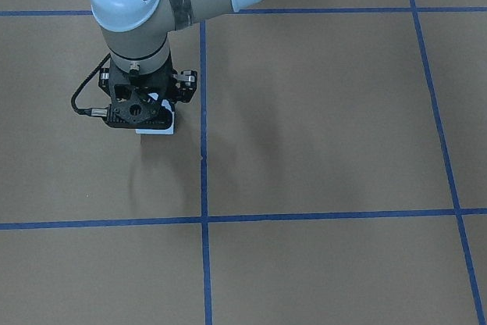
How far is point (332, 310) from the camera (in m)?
0.786
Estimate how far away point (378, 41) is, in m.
0.991
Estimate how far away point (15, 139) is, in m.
0.877
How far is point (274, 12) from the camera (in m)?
1.007
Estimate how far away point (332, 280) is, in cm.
80.7
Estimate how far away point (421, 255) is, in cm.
82.4
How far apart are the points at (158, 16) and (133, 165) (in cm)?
34.3
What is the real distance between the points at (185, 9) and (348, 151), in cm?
41.6
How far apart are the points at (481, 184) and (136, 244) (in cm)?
56.3
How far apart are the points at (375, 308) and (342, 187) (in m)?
0.192
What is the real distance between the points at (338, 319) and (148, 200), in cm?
33.7
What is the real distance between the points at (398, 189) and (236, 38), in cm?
38.8
